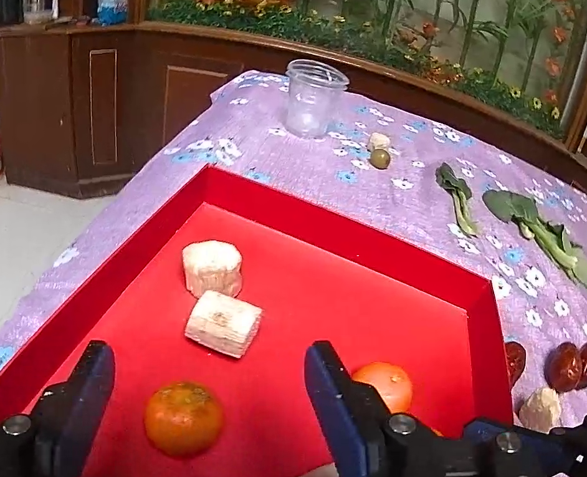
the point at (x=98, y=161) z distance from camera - 1.41 metres
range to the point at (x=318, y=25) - 1.23 metres
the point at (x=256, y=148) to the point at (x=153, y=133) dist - 1.17 metres
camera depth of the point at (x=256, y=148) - 0.42 metres
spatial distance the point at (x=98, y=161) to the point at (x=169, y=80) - 0.46 metres
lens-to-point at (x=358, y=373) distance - 0.18 metres
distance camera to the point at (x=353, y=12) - 1.20 metres
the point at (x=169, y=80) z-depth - 1.28 metres
